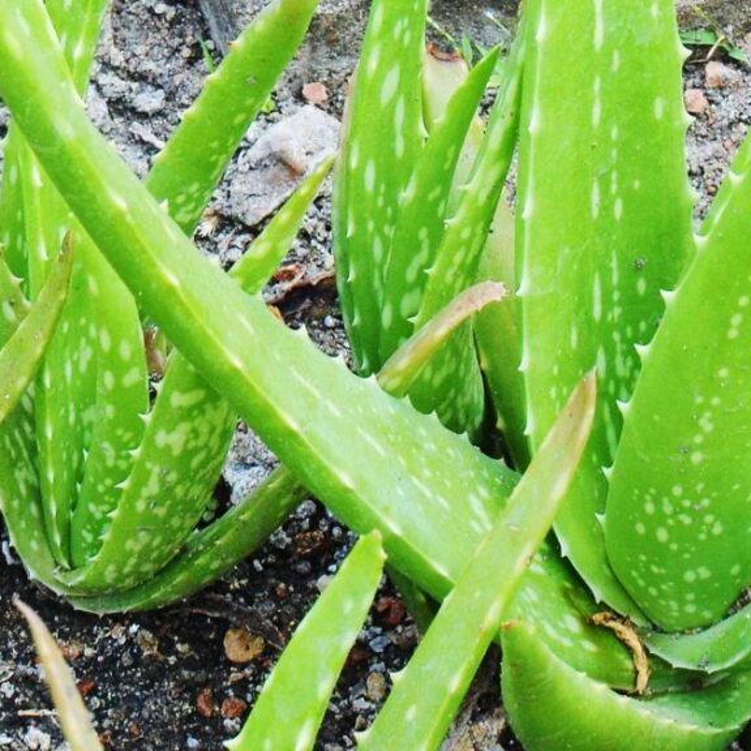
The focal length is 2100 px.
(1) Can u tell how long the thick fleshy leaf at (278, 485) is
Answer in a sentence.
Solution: In the real world, the longest dimension of the thick fleshy leaf at (278, 485) is about 26.1 centimetres.
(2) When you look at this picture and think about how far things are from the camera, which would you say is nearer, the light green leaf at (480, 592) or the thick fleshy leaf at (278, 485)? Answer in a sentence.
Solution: When the light green leaf at (480, 592) and the thick fleshy leaf at (278, 485) are compared by distance to the camera, the closer is the light green leaf.
